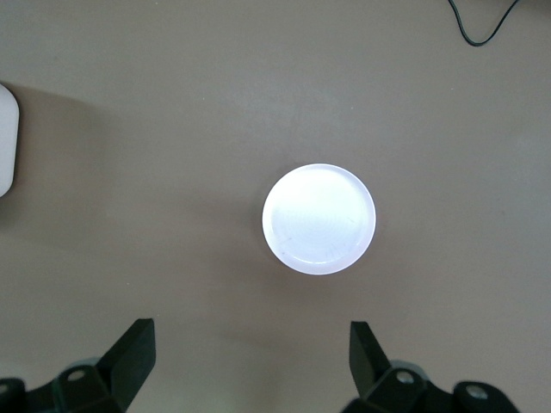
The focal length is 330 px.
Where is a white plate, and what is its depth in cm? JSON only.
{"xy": [318, 214], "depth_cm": 55.7}
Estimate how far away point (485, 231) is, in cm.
55.8
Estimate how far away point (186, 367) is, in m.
0.615
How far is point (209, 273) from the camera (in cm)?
58.5
